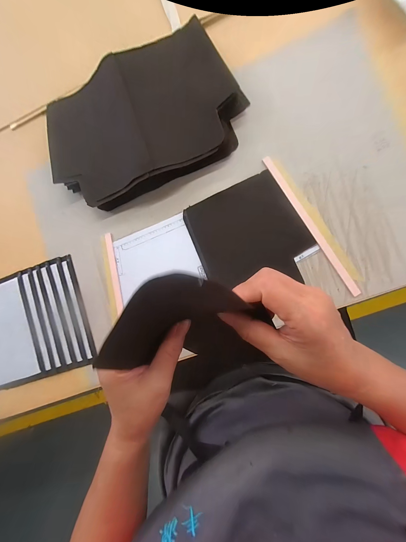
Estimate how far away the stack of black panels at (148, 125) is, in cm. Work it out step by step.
Opposite edges: (51, 176), (241, 89)
Physical span ≈ 29.4 cm
Apparent span = √((241 − 51)² + (176 − 89)²) = 209 px
Focal length ≈ 220 px
Distance from the camera = focal length × physical span / apparent span = 220 × 29.4 / 209 = 30.9 cm
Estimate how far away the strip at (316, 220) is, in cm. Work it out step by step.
Opposite edges: (268, 156), (361, 294)
Physical span ≈ 22.2 cm
Apparent span = √((361 − 268)² + (294 − 156)²) = 166 px
Distance from the camera = focal length × physical span / apparent span = 220 × 22.2 / 166 = 29.4 cm
